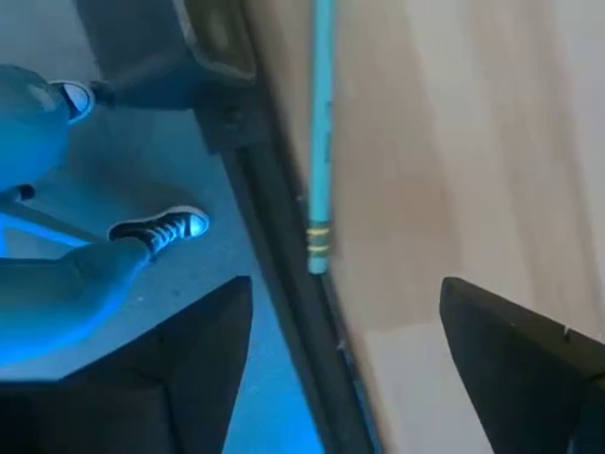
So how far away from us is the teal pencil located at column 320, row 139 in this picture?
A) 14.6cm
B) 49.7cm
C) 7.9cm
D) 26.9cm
A)
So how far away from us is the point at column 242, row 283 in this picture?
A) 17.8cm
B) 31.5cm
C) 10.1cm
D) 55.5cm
C)
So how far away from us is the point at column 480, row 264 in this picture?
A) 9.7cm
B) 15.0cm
B)
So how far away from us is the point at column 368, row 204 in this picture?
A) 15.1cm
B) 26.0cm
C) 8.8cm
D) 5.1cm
A)
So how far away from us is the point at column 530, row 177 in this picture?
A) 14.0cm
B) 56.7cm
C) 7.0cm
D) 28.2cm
A)
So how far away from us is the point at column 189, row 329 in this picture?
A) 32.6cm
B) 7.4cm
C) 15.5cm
B)
